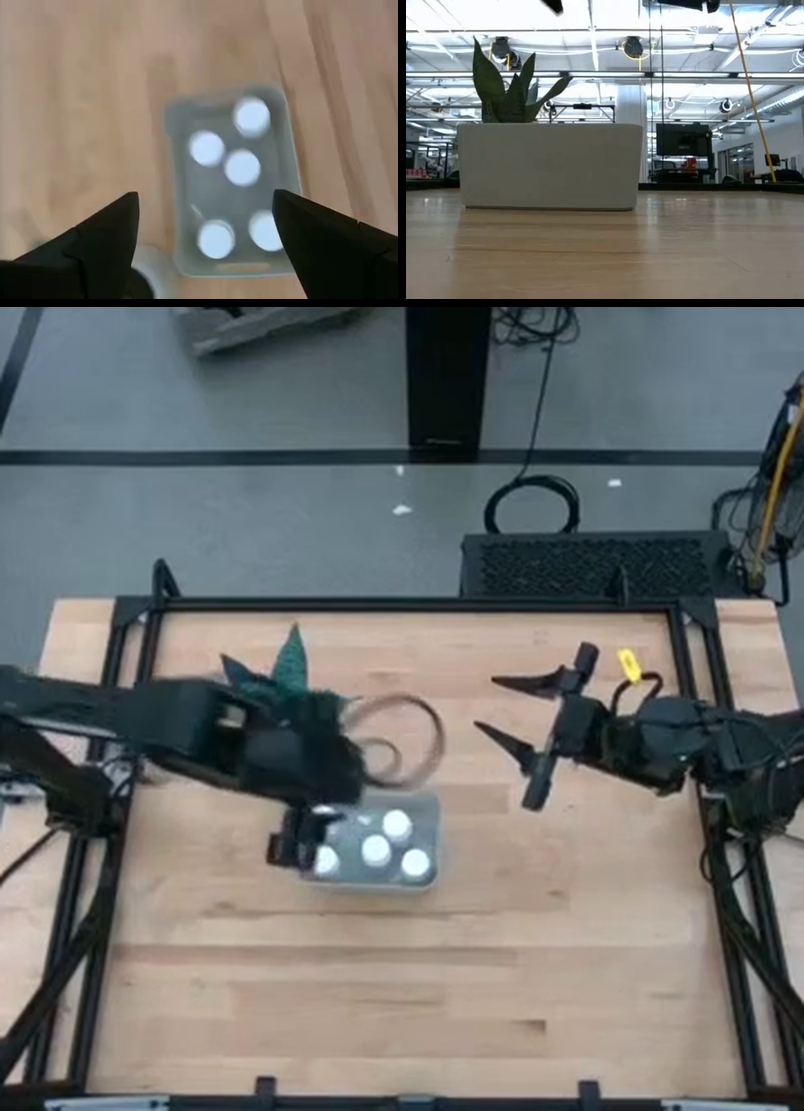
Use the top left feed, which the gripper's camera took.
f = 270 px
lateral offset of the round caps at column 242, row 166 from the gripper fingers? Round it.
right 6 centimetres
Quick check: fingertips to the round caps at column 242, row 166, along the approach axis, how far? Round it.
17 centimetres
